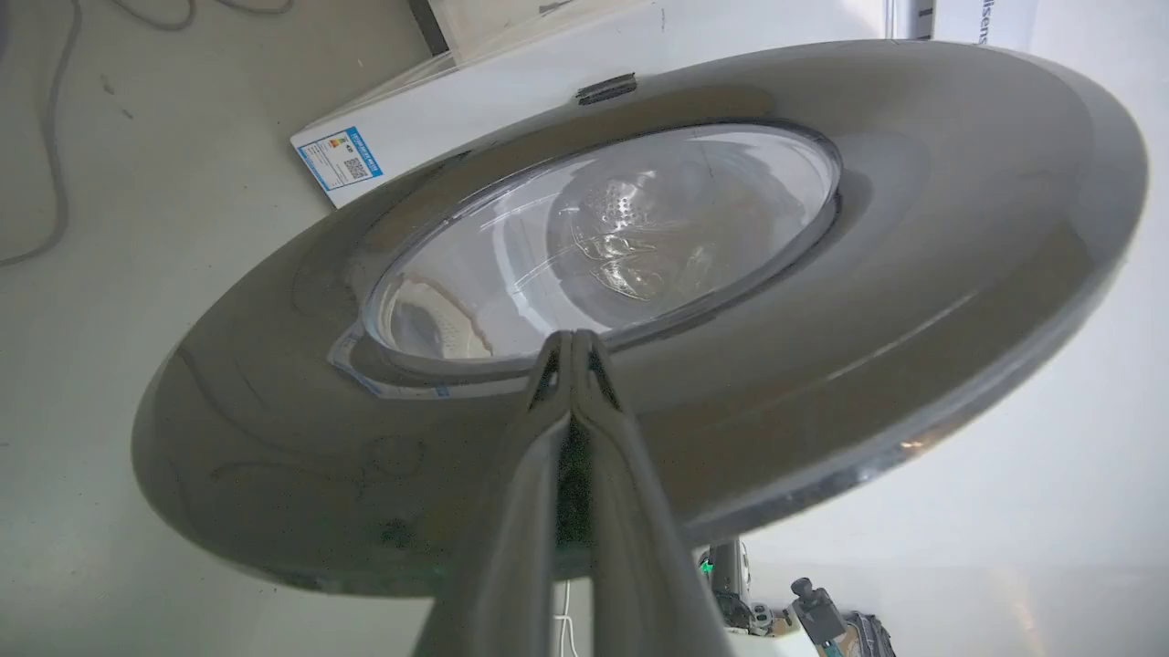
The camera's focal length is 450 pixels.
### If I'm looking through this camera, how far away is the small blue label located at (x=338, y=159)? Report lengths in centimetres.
The small blue label located at (x=338, y=159) sits 61.9 centimetres from the camera.

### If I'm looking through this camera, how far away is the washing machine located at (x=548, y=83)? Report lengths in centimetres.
The washing machine located at (x=548, y=83) sits 48.3 centimetres from the camera.

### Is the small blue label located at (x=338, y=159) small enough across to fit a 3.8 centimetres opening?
No.

